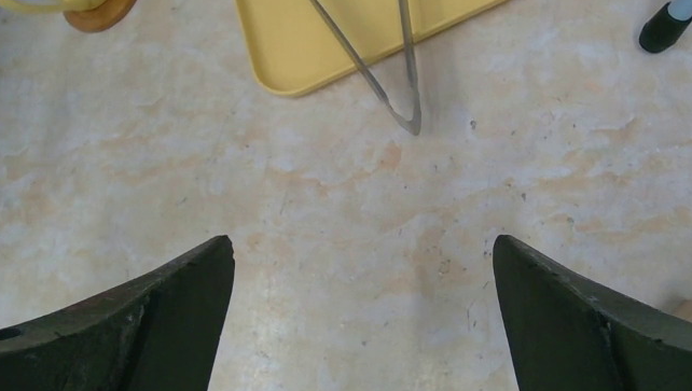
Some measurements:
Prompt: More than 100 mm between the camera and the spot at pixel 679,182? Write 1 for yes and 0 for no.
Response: 1

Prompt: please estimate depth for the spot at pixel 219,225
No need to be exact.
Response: approx. 346 mm

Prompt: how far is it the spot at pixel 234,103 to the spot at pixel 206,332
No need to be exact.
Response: approx. 267 mm

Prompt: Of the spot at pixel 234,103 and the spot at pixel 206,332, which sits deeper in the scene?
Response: the spot at pixel 234,103

